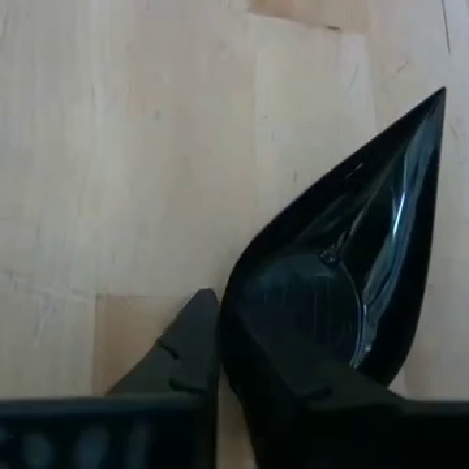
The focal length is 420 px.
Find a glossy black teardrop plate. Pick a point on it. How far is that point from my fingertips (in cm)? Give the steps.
Where the fingertips would meet: at (230, 312), depth ≈ 11.0 cm
Glossy black teardrop plate: at (325, 291), depth ≈ 10.3 cm
Ahead = object depth - fingertip depth = 10.3 - 11.0 = -0.7 cm
Right of the fingertips ≈ 2.3 cm
Down from the fingertips ≈ -0.6 cm
Distance = sqrt(ahead^2 + right^2 + down^2) = sqrt((-0.7)^2 + 2.3^2 + (-0.6)^2) = 2.5 cm
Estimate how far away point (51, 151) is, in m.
0.11
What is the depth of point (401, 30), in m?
0.15
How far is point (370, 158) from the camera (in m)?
0.11
